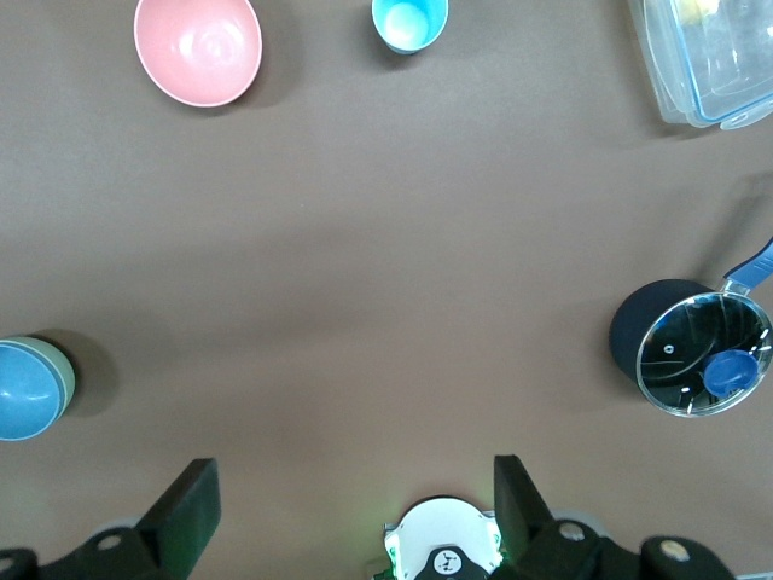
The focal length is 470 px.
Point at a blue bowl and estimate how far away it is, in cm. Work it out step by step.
Location: (22, 389)
Edge pixels: (38, 338), (38, 434)
Size in the image = 434 - 338 = 96 px
Actual size ≈ 12.9 cm
Depth = focal length × actual size / size in the image = 470 × 12.9 / 96 = 63.2 cm
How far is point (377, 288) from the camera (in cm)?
63.5
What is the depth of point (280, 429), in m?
0.697
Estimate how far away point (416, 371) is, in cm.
67.2
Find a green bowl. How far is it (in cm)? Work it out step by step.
Location: (67, 376)
Edge pixels: (38, 338), (38, 434)
Size in the image = 434 - 338 = 96 px
Actual size ≈ 12.9 cm
Depth = focal length × actual size / size in the image = 470 × 12.9 / 96 = 63.2 cm
